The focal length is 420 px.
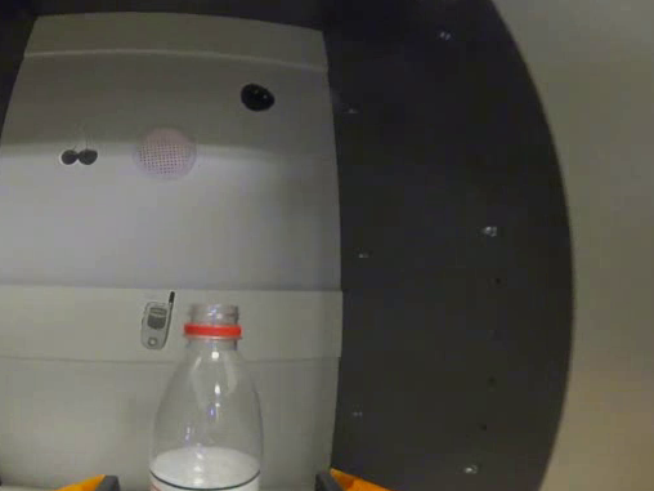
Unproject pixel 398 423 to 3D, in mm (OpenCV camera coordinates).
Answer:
(63, 154, 299)

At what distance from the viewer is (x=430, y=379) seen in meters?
0.27

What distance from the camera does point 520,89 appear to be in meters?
0.20

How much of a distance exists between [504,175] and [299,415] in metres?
0.32

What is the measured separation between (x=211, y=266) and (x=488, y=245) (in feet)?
0.82

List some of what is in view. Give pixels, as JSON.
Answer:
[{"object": "clear plastic bottle", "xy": [205, 467]}]

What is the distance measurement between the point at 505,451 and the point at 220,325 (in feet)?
0.58

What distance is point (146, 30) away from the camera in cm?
39.7

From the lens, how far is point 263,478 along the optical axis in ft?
1.22

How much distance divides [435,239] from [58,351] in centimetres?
33.4

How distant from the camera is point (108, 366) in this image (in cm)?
32.4

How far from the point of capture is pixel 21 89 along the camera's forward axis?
0.33m

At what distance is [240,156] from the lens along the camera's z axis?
412 mm

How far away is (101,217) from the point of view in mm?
344

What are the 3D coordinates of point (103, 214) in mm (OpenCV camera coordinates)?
(-204, -37, 346)

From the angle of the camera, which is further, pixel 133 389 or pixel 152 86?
pixel 152 86

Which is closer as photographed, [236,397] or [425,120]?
[236,397]

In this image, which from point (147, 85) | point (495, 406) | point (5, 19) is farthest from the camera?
point (147, 85)
